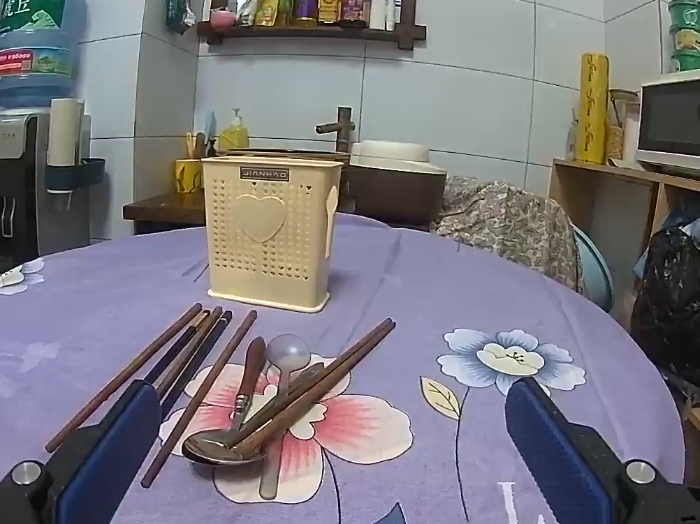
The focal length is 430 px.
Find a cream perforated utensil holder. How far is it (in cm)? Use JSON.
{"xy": [269, 238], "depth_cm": 43.6}
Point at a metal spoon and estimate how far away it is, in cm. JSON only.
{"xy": [205, 444], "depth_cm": 22.3}
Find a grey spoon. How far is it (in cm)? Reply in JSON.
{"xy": [286, 360], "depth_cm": 32.7}
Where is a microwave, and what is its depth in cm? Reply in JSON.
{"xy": [688, 123], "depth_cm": 70.6}
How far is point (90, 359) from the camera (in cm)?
31.1
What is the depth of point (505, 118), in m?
1.321
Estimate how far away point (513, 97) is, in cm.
129.8
